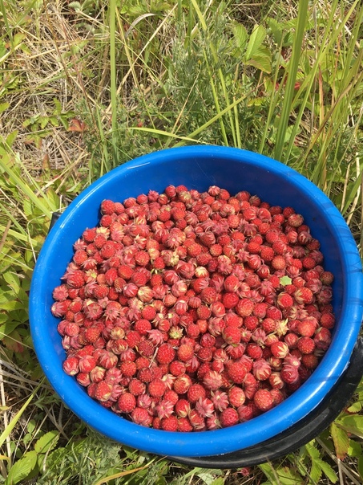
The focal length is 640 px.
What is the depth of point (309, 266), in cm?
54.9
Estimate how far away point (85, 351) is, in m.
0.521
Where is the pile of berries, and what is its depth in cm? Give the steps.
Pixel: (193, 308)
Edge pixels: (58, 325), (330, 291)
Apparent size = sqrt((330 - 58)**2 + (325 - 291)**2) = 274 px
Physical size ~ 22.8 cm
Distance = focal length * physical size / apparent size = 640 * 22.8 / 274 = 53.3 cm
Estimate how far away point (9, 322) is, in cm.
61.3
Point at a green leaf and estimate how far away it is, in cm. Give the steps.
Pixel: (340, 441)
Edge pixels: (333, 422), (343, 459)
Apparent size = sqrt((343 - 333)**2 + (459 - 422)**2) = 38 px
Physical size ~ 3.2 cm
Distance = focal length * physical size / apparent size = 640 * 3.2 / 38 = 53.9 cm
